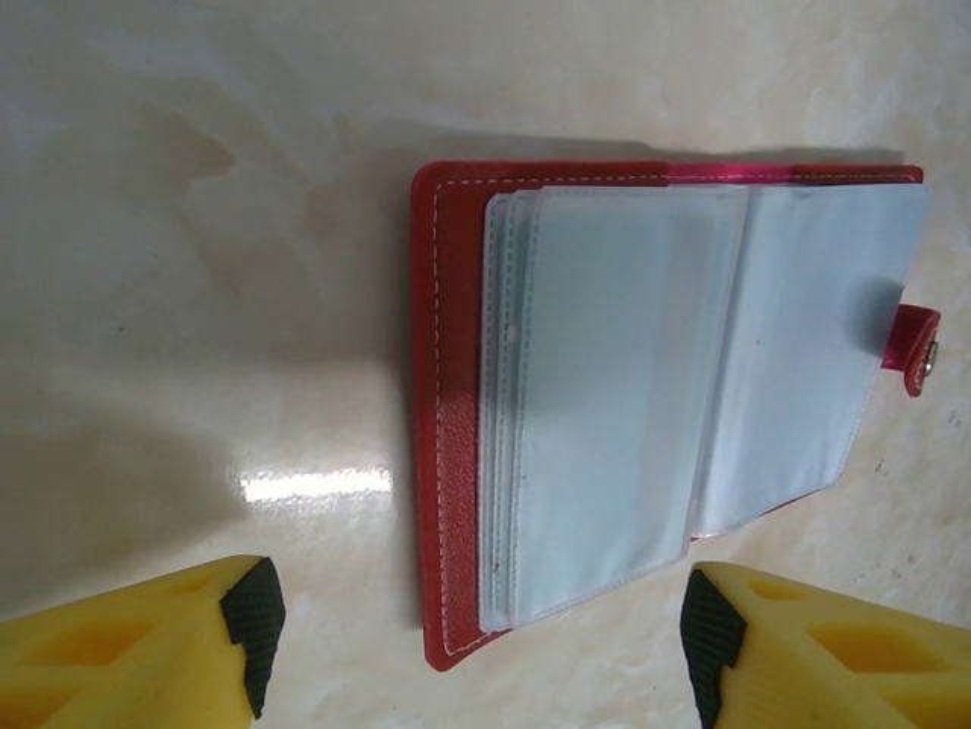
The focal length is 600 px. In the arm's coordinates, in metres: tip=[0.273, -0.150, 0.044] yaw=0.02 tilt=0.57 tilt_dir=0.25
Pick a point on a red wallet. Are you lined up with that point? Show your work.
Red wallet: at (452, 193)
Where the gripper would land: (411, 512)
Offset right in the picture: about 0.008 m
Offset up in the picture: about 0.059 m
Picture right, in the arm's axes = (cos(yaw), sin(yaw)) = (cos(0.02), sin(0.02)) = (1.000, 0.020)
Picture up, in the arm's axes = (-sin(yaw), cos(yaw)) = (-0.020, 1.000)
Move = offset right * picture right + offset up * picture up = 0.008 * (1.000, 0.020) + 0.059 * (-0.020, 1.000) = (0.007, 0.059) m
Target = tip + move = (0.273, -0.150) + (0.007, 0.059) = (0.280, -0.091) m
Length of the move = sqrt(0.007^2 + 0.059^2) = 0.059 m
Lined up (within 0.02 m)? 0.059 >= 0.02, so no
